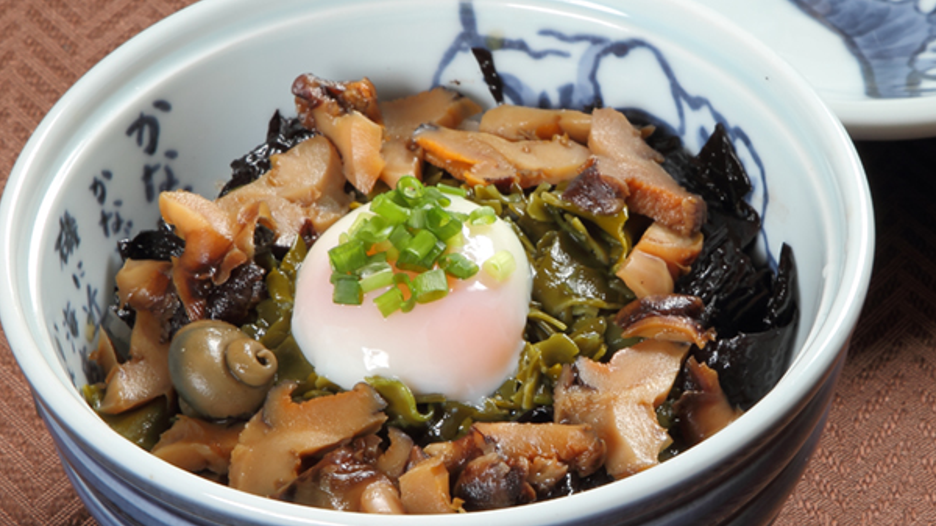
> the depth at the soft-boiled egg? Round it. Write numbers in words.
Thirty-five centimetres.
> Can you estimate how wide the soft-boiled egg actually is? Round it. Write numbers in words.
Four centimetres.
